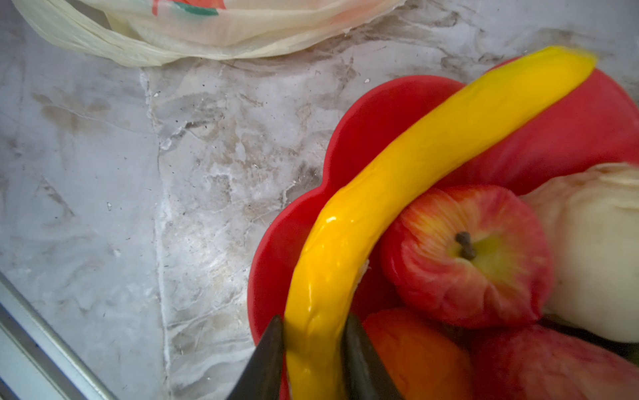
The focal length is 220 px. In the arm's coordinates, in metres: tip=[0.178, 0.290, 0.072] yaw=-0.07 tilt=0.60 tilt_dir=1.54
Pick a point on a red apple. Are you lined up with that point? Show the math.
Red apple: pixel (467, 256)
Going straight down, the gripper lands at: (316, 326)
Error right in the image ≈ 0.061 m
Error up in the image ≈ 0.029 m
Image right, in the arm's axes = (cos(yaw), sin(yaw)) = (cos(-0.07), sin(-0.07)) = (0.998, -0.070)
Image up, in the arm's axes = (-sin(yaw), cos(yaw)) = (0.070, 0.998)
Move = error right * image right + error up * image up = 0.061 * (0.998, -0.070) + 0.029 * (0.070, 0.998) = (0.063, 0.025) m
New position = tip + move = (0.178, 0.290) + (0.063, 0.025) = (0.241, 0.315) m
Length of the move = sqrt(0.063^2 + 0.025^2) = 0.068 m
Lined up (within 0.02 m)? 0.068 >= 0.02, so no
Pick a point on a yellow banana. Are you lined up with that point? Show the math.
Yellow banana: pixel (414, 156)
Going straight down, the gripper lands at: (316, 326)
Error right in the image ≈ 0.038 m
Error up in the image ≈ 0.065 m
Image right, in the arm's axes = (cos(yaw), sin(yaw)) = (cos(-0.07), sin(-0.07)) = (0.998, -0.070)
Image up, in the arm's axes = (-sin(yaw), cos(yaw)) = (0.070, 0.998)
Move = error right * image right + error up * image up = 0.038 * (0.998, -0.070) + 0.065 * (0.070, 0.998) = (0.042, 0.062) m
New position = tip + move = (0.178, 0.290) + (0.042, 0.062) = (0.220, 0.352) m
Length of the move = sqrt(0.042^2 + 0.062^2) = 0.075 m
Lined up (within 0.02 m)? 0.075 >= 0.02, so no
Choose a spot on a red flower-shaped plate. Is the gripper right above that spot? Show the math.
Red flower-shaped plate: pixel (380, 103)
Going straight down, the gripper lands at: (316, 326)
Error right in the image ≈ 0.032 m
Error up in the image ≈ 0.098 m
Image right, in the arm's axes = (cos(yaw), sin(yaw)) = (cos(-0.07), sin(-0.07)) = (0.998, -0.070)
Image up, in the arm's axes = (-sin(yaw), cos(yaw)) = (0.070, 0.998)
Move = error right * image right + error up * image up = 0.032 * (0.998, -0.070) + 0.098 * (0.070, 0.998) = (0.039, 0.096) m
New position = tip + move = (0.178, 0.290) + (0.039, 0.096) = (0.217, 0.386) m
Length of the move = sqrt(0.039^2 + 0.096^2) = 0.104 m
Lined up (within 0.02 m)? 0.104 >= 0.02, so no
